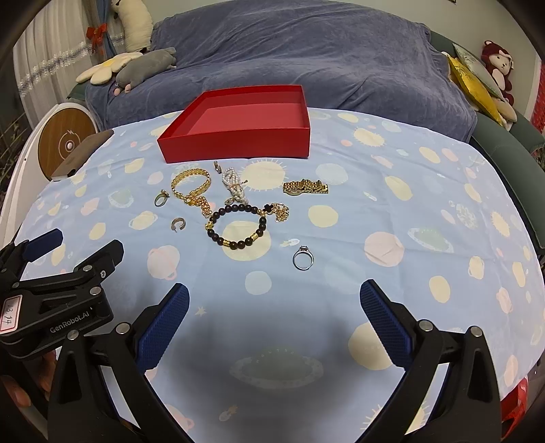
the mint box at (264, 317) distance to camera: Mint box not visible.
camera depth of point (382, 283): 178 millimeters.
point (327, 175) distance from viewpoint: 279 millimeters.
empty red box pixel: (238, 147)
